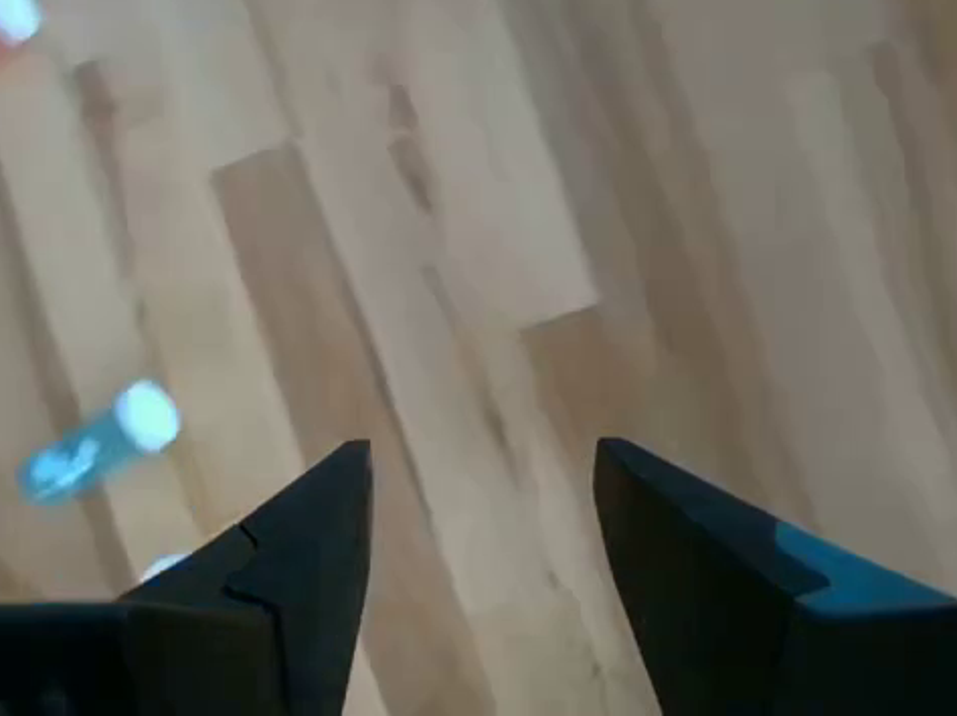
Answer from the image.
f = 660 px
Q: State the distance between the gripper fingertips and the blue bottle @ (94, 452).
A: Around 22.3cm, I'd say.
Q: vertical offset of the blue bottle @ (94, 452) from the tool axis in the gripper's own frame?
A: It's 7.8cm down in the gripper's frame.
